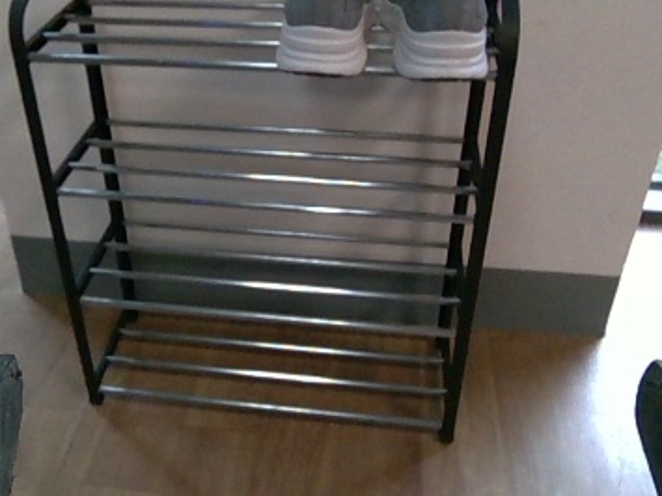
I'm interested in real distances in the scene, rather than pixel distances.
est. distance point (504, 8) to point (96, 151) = 0.584 meters.
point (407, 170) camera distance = 0.984 meters.
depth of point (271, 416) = 1.003 meters.
